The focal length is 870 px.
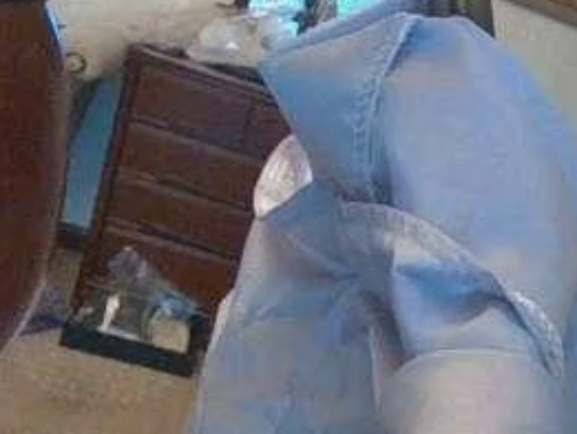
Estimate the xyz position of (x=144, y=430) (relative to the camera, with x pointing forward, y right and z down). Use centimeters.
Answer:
(240.8, -38.2, 58.0)

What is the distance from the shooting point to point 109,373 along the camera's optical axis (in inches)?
104.86

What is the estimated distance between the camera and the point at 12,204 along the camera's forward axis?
283mm

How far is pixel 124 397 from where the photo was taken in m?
2.546

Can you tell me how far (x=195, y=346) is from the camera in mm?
2867

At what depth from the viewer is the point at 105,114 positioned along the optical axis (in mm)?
3284

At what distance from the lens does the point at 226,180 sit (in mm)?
2913

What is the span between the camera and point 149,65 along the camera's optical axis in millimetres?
2814

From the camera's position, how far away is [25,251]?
0.965 feet

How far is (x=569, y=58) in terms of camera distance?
10.567ft
